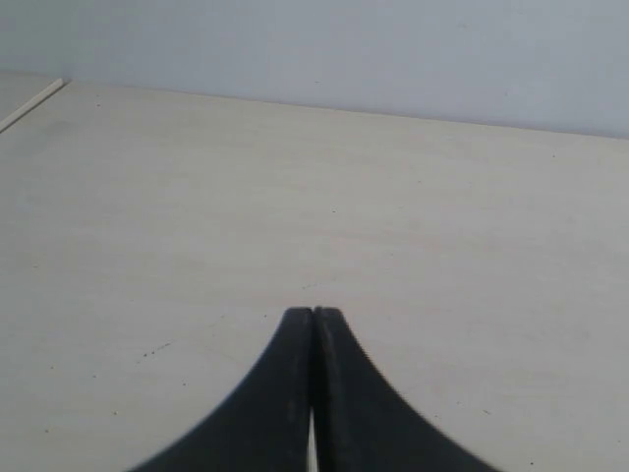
Input: Depth reading at the surface at (x=141, y=102)?
[a] 17.0 inches [b] 37.4 inches [c] 55.5 inches [d] 25.2 inches
Output: d
Input: Depth reading at the surface at (x=38, y=129)?
[a] 13.4 inches [b] 22.1 inches
Output: b
Input: Depth reading at the surface at (x=261, y=205)?
[a] 18.5 inches [b] 37.2 inches
Output: a
Input: Depth reading at the surface at (x=523, y=42)?
[a] 8.2 inches [b] 24.0 inches [c] 14.0 inches [d] 4.8 inches
Output: b
Input: Depth reading at the surface at (x=546, y=392)?
[a] 25.7 inches [b] 107.4 inches [c] 12.6 inches [d] 52.5 inches
Output: c
Input: Depth reading at the surface at (x=509, y=246)?
[a] 10.3 inches [b] 17.4 inches [c] 29.7 inches
Output: b
Input: Quick one: depth of the surface at (x=190, y=21)?
[a] 40.7 inches [b] 24.3 inches [c] 68.2 inches [d] 14.5 inches
Output: b
